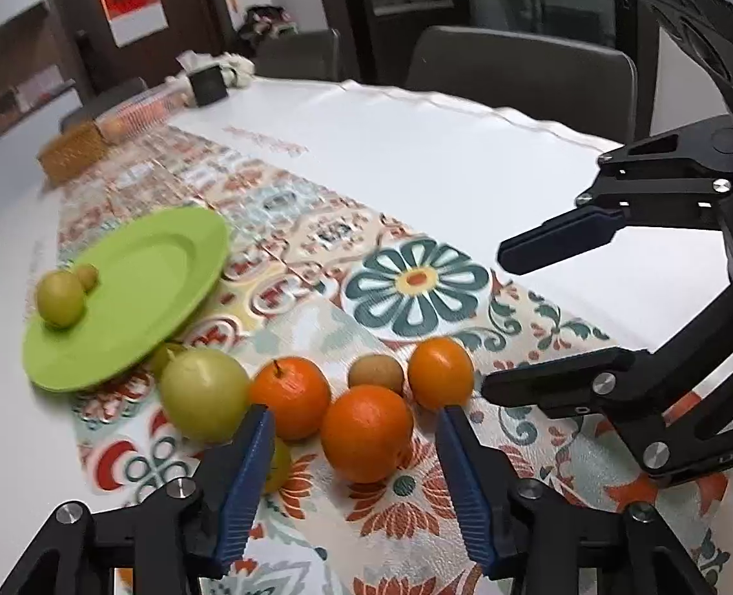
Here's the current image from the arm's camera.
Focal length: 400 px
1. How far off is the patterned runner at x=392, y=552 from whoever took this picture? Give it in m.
0.139 metres
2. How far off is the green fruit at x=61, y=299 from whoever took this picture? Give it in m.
0.257 metres
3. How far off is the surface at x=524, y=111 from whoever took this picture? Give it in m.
0.477 metres
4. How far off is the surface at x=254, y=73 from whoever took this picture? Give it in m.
0.960 metres
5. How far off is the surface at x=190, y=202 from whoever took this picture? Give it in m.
0.410 metres
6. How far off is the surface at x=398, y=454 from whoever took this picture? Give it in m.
0.152 metres
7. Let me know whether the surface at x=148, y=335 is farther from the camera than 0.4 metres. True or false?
false
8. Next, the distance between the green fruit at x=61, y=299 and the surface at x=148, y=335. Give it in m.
0.110 metres
